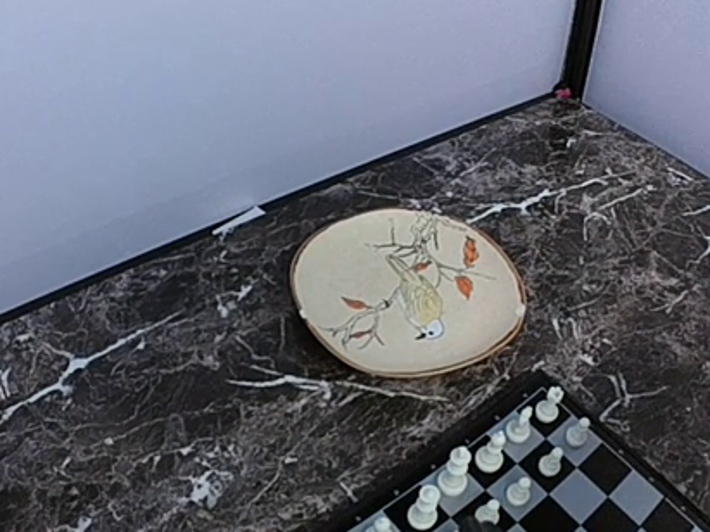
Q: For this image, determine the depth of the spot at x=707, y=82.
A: 70.8 centimetres
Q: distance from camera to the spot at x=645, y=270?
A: 56.0 centimetres
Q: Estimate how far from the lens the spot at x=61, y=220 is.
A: 49.8 centimetres
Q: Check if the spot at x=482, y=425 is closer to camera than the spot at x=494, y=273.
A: yes
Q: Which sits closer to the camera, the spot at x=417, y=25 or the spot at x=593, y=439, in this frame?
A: the spot at x=593, y=439
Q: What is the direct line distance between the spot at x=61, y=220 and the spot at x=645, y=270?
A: 57.2 centimetres
